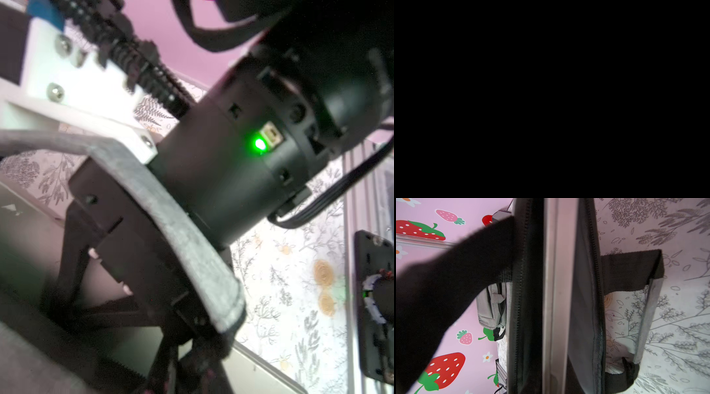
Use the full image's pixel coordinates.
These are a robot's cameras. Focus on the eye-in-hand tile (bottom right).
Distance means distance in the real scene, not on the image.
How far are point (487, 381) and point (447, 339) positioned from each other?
0.364m

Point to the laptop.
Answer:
[555,300]

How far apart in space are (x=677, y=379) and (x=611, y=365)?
7.2cm

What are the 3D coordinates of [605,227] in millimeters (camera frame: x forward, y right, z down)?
(167, 83, -95)

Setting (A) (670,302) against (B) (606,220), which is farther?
(B) (606,220)

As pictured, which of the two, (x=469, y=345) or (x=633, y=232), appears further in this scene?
(x=469, y=345)

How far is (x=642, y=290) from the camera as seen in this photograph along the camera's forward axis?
14.0 cm

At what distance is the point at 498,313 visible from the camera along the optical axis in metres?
0.474

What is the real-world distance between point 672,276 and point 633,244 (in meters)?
0.055

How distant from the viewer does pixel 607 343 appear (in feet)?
0.588

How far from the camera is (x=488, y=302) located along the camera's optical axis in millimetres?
511

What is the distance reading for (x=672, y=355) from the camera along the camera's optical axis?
0.126m

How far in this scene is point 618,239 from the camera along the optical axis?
15.6 cm

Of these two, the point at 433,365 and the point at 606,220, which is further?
the point at 433,365

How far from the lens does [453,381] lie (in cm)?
63.4

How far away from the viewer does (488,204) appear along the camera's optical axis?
1.440ft

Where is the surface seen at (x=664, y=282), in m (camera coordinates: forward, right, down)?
(0.126, 0.130, -0.013)

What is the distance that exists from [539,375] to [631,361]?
0.523 feet
